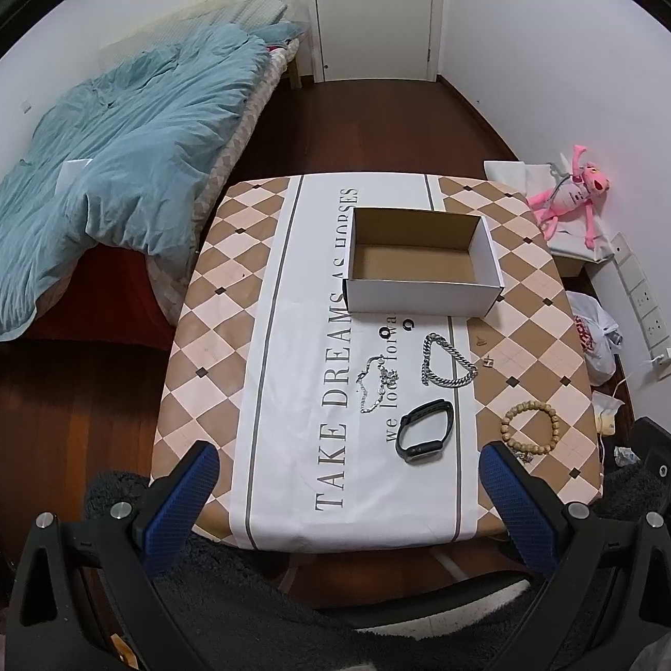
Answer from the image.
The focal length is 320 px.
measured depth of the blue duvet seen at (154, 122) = 42.9 cm
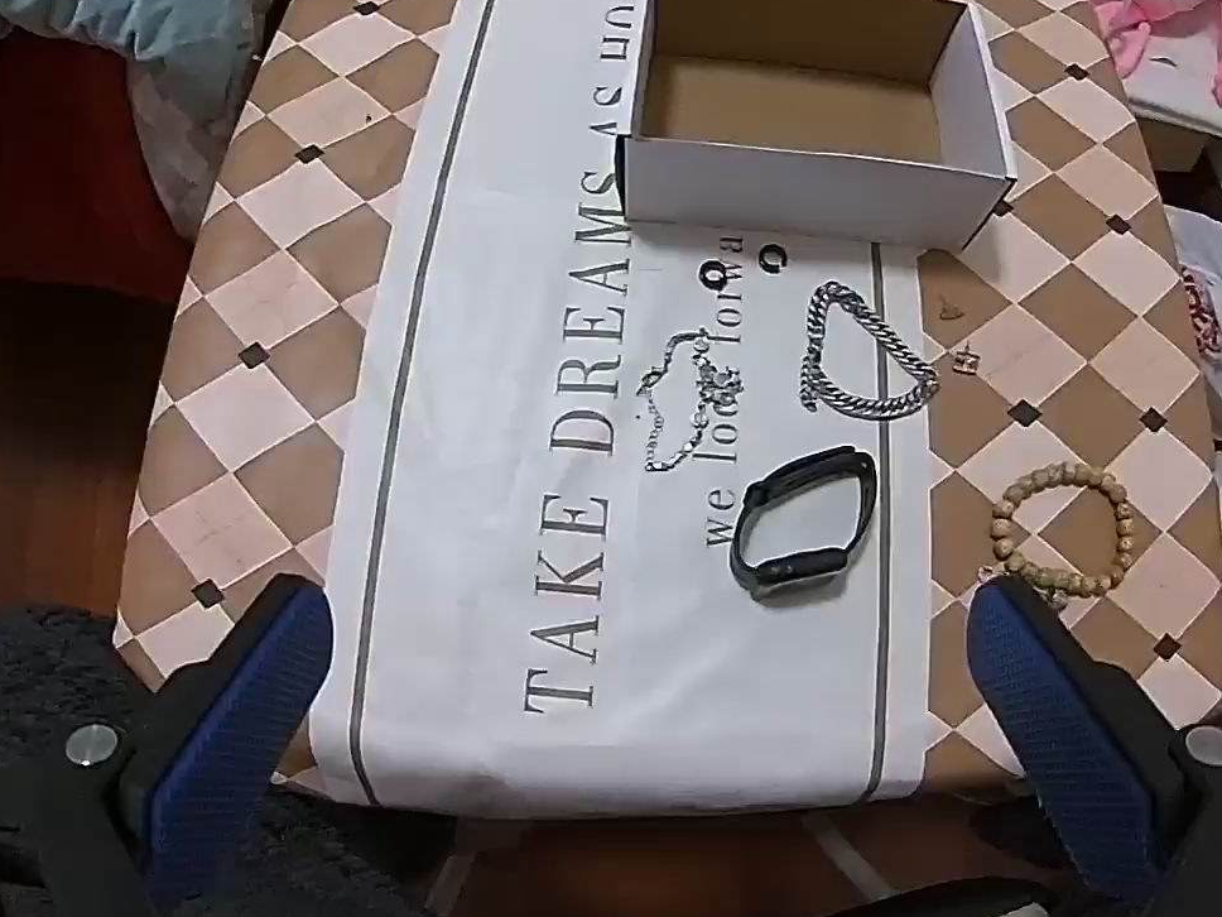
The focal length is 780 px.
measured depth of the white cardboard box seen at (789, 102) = 41.6 cm
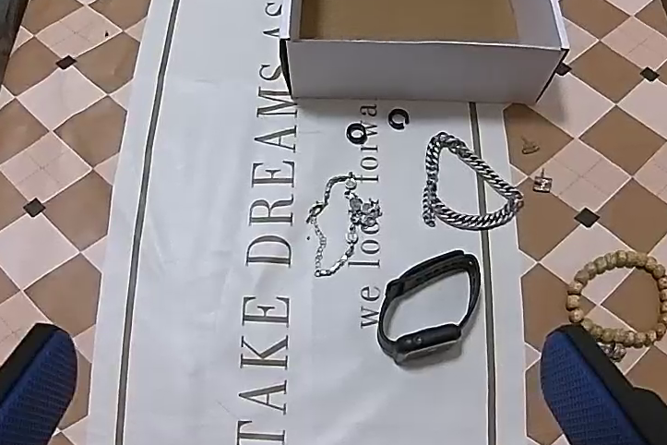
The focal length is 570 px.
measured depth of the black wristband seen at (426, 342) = 31.2 cm
